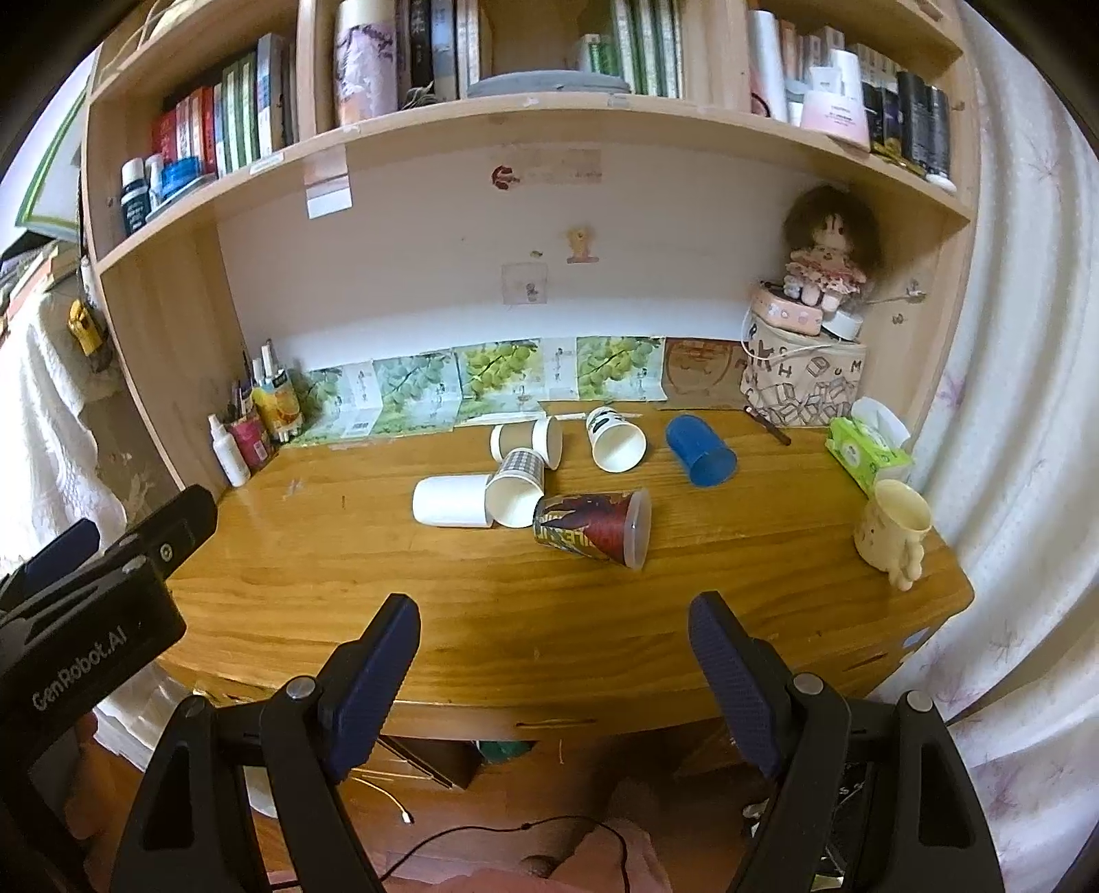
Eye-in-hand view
<question>In photo terms, if a rope tied to the printed bag at <799, 385> is pulled leftwards, does the printed bag at <799, 385> move toward the centre or away from the centre?</question>
<answer>toward the centre</answer>
<question>Suppose the white printed cup at <516, 488> and the blue cup at <696, 444> swapped positions. From the camera's view, which side of the blue cup at <696, 444> would the white printed cup at <516, 488> sit on, right or left?</question>
<answer>right</answer>
<question>Suppose the printed bag at <799, 385> and a cup placed at the exact middle of the image trade positions. Which way does the cup travel, left or right?</question>
<answer>right</answer>
<question>If the white printed cup at <516, 488> is tapped gently on its right side as the camera sees it, so it shifts a bit, are the blue cup at <696, 444> and the white printed cup at <516, 488> closer together or further apart afterwards?</question>
<answer>further apart</answer>
